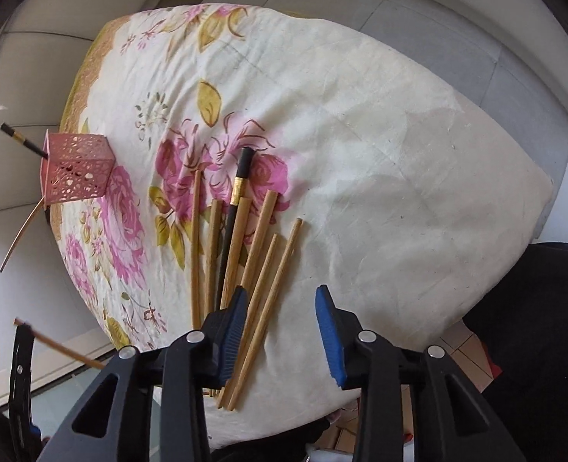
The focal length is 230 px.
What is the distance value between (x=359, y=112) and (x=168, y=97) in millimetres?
180

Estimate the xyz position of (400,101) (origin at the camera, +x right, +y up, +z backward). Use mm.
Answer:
(67, 75, -108)

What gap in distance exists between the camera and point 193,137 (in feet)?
0.565

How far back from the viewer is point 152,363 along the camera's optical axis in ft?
0.209

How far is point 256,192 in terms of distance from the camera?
158 millimetres

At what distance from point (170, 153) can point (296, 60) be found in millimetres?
135

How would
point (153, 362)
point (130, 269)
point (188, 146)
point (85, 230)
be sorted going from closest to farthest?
point (153, 362) → point (188, 146) → point (130, 269) → point (85, 230)

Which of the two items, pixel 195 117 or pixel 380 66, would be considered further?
pixel 195 117

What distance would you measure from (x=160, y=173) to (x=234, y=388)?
0.232 metres

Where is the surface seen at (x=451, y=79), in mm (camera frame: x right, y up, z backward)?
(101, 92, -91)

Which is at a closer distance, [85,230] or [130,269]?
[130,269]

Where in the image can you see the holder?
[78,167]

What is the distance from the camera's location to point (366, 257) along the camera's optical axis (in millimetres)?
133

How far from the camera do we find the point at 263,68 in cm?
13.8

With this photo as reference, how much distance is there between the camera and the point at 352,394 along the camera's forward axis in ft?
0.497

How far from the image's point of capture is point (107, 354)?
406mm

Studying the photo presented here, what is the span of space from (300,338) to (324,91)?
0.172m

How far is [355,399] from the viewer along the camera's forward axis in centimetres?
15.3
